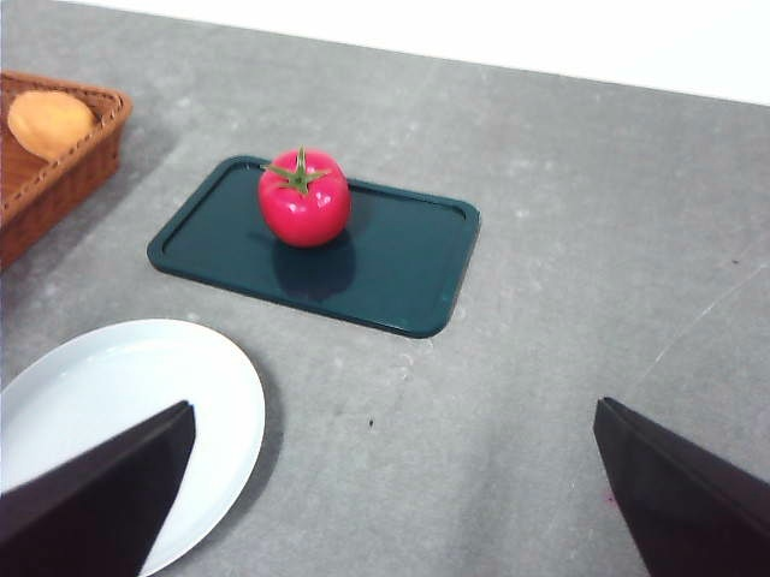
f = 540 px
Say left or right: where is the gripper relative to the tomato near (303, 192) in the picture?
right
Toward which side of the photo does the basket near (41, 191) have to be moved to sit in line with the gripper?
right
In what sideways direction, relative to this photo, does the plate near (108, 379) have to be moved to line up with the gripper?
right
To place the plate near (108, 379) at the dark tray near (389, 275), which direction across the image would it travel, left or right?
right
